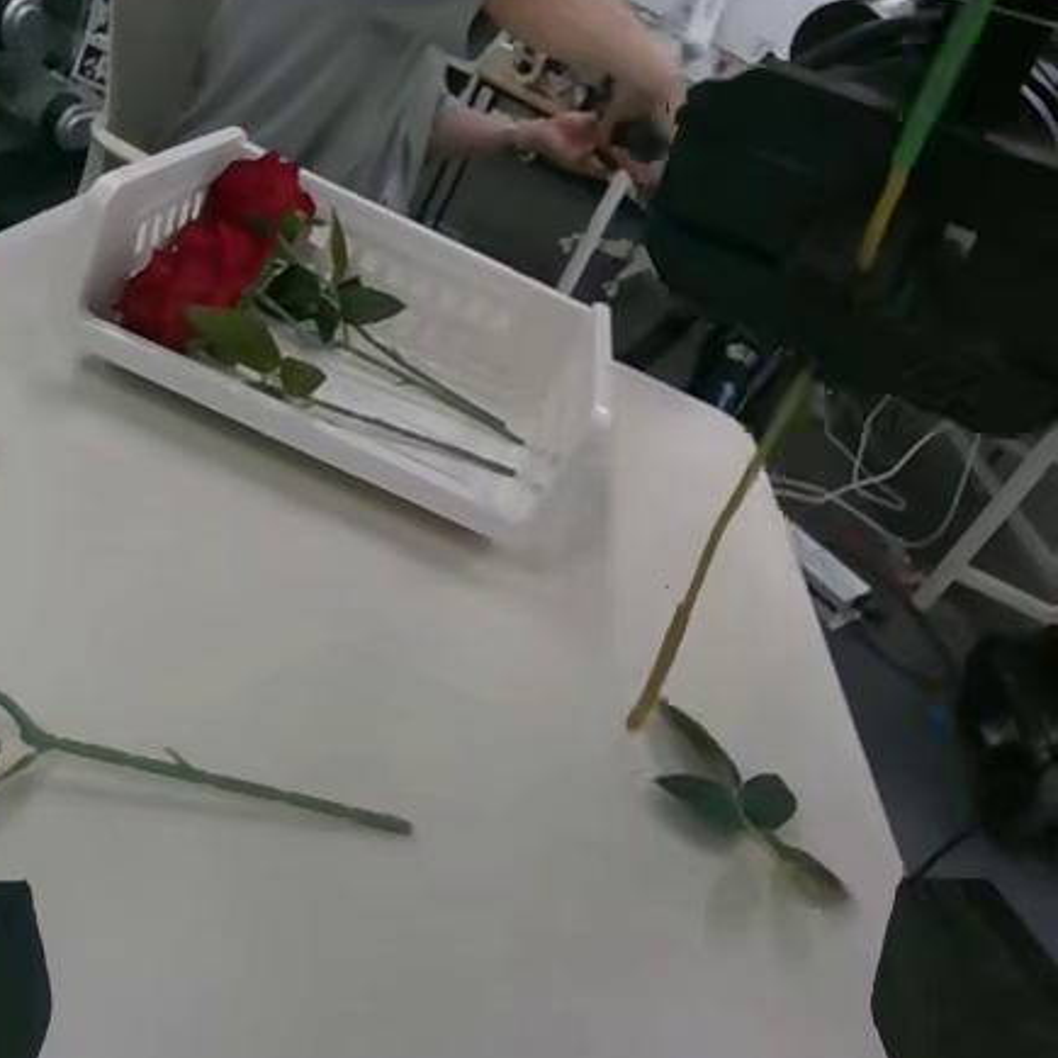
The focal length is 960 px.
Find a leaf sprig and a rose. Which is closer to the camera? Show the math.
Leaf sprig: pixel (728, 803), depth ≈ 53.7 cm
Rose: pixel (200, 263), depth ≈ 65.0 cm
Compare the depths: 53.7 < 65.0
Answer: leaf sprig
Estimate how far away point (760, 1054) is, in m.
0.42
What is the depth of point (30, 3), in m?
1.91
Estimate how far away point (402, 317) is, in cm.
85.3
